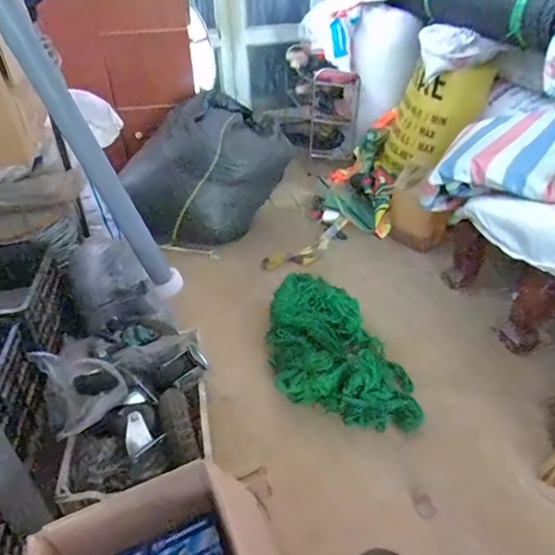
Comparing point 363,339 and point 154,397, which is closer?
point 154,397

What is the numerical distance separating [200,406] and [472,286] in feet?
3.683

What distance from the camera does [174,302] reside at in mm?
1979

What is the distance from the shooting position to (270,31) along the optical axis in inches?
101.03

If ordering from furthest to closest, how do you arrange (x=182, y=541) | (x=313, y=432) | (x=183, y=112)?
(x=183, y=112) > (x=313, y=432) > (x=182, y=541)

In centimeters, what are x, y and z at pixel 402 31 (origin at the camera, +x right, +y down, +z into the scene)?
(64.5, -126.6, 233.5)

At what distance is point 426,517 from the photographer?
113.5 centimetres

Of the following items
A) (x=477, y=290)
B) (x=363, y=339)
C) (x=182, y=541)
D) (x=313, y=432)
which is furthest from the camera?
(x=477, y=290)

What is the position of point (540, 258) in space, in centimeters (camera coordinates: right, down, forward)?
(72.4, -5.2, 124.9)

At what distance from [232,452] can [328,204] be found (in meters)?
1.240

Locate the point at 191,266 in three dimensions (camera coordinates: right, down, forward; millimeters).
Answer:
(-382, -48, 2003)

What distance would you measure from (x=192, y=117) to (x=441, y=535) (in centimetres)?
178.7

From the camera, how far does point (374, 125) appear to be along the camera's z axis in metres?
2.393

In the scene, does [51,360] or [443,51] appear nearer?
[51,360]

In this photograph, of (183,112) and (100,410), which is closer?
(100,410)

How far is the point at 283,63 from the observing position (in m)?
2.692

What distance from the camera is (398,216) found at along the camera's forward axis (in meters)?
1.912

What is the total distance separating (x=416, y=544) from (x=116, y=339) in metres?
0.911

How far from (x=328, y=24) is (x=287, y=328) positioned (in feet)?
5.324

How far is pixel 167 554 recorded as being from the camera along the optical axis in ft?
2.164

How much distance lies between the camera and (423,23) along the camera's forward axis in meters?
2.190

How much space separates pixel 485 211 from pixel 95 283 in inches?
48.87

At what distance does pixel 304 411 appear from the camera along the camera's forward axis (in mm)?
1280
